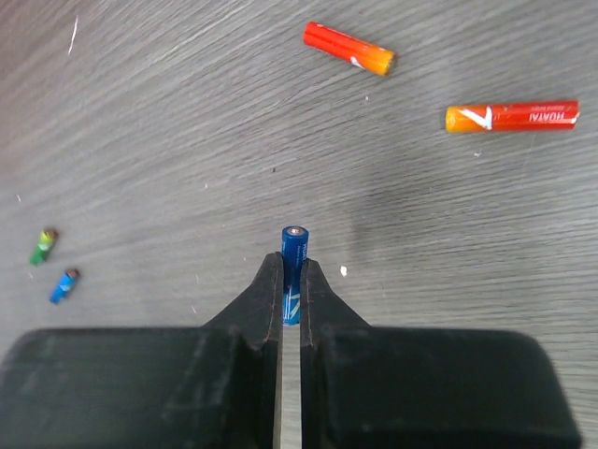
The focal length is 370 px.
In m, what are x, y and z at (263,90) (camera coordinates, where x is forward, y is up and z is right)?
(0.187, 0.068, -0.019)

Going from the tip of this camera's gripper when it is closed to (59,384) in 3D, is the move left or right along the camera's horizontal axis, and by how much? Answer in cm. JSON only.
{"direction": "left", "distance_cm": 1.8}

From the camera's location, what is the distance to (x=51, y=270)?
316mm

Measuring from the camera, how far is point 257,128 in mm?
193

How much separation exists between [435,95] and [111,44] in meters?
0.203

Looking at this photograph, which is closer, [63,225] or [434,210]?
[434,210]

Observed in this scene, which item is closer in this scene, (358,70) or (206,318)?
(358,70)

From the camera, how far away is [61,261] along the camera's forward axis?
30.7cm

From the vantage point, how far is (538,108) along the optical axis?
0.418 feet

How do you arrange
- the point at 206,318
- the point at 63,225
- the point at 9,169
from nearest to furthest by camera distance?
the point at 206,318 < the point at 63,225 < the point at 9,169

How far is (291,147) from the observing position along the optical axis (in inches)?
7.32

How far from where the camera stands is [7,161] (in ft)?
1.031

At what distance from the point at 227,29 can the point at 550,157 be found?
162 mm

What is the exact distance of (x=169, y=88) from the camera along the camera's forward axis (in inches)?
8.48

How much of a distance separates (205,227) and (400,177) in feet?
0.399

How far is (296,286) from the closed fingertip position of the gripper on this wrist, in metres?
0.008

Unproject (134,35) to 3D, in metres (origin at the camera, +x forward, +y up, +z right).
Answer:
(0.220, 0.115, -0.101)

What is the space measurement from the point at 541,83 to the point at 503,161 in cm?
3.0

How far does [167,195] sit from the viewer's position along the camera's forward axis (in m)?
0.233

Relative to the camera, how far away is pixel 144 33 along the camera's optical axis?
0.216m

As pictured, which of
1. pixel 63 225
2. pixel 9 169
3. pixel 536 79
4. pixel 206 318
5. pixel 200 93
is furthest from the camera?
pixel 9 169

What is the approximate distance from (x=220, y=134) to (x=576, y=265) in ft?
0.580

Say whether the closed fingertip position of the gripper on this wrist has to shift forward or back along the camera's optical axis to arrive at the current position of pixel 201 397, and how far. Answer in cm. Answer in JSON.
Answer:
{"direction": "back", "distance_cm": 11.2}

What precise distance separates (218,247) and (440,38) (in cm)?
15.8

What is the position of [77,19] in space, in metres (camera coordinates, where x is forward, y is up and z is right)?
(0.240, 0.136, -0.148)

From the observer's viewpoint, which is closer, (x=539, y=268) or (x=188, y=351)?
(x=188, y=351)

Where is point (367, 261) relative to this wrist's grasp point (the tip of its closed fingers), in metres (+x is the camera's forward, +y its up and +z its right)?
(0.029, 0.000, 0.036)
